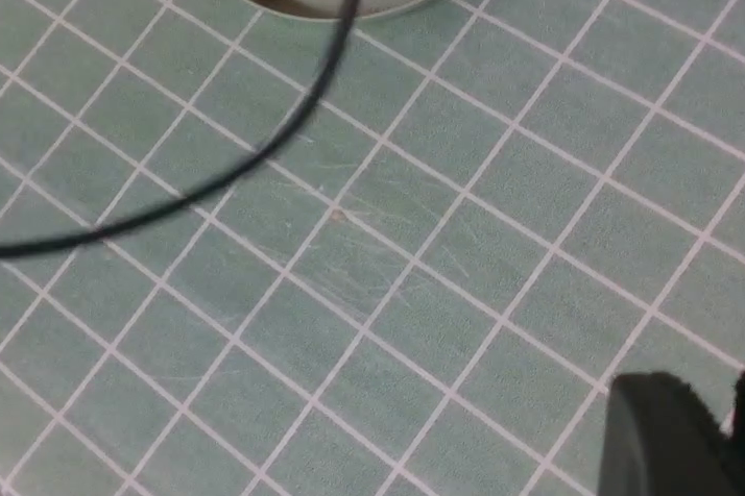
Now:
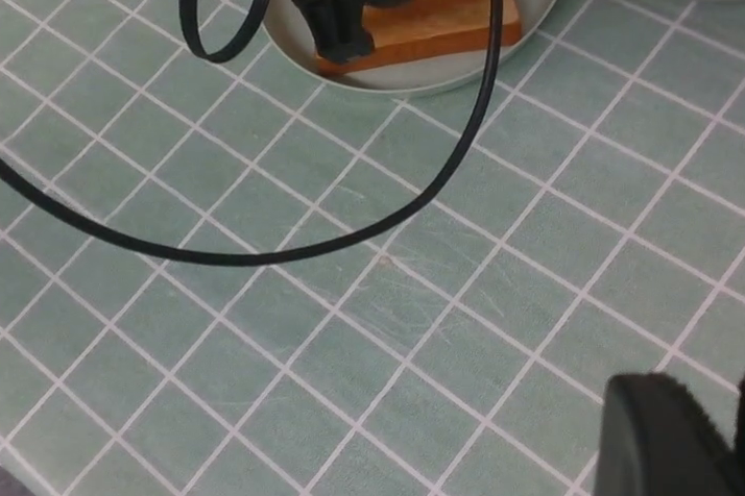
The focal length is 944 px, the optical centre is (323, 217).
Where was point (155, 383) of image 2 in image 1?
[96, 358]
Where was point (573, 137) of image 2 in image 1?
[544, 65]
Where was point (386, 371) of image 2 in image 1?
[343, 340]
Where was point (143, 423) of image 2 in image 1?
[86, 401]
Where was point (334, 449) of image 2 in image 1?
[290, 426]
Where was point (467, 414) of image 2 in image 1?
[431, 385]
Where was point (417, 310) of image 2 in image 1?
[375, 270]
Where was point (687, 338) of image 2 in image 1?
[667, 296]
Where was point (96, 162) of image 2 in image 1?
[14, 105]
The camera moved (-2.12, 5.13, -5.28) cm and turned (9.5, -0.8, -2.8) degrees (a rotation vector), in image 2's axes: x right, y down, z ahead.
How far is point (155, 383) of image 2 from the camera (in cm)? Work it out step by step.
In image 1: (96, 358)
Lens distortion: small
With the camera's turn undone = (96, 358) rotated by (-9.5, 0.8, 2.8) degrees = (91, 511)
Shift in y = 511 - 383 = 128 px
Pixels from centre = 511 - 217 = 294 px
Depth = (focal length × move down - pixels from centre × move ahead) / shift = (944 × 5.13 - 294 × (-5.28)) / 128 = (4842.72 - (-1552.32)) / 128 = 6395.04 / 128 = 50.0 cm
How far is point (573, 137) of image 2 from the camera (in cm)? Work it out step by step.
In image 1: (544, 65)
Lens distortion: small
With the camera's turn undone = (544, 65) rotated by (-9.5, 0.8, 2.8) degrees = (559, 234)
Shift in y = 234 - 137 = 97 px
Pixels from centre = 234 - 217 = 17 px
Depth = (focal length × move down - pixels from centre × move ahead) / shift = (944 × 5.13 - 17 × (-5.28)) / 97 = (4842.72 - (-89.76)) / 97 = 4932.48 / 97 = 50.9 cm
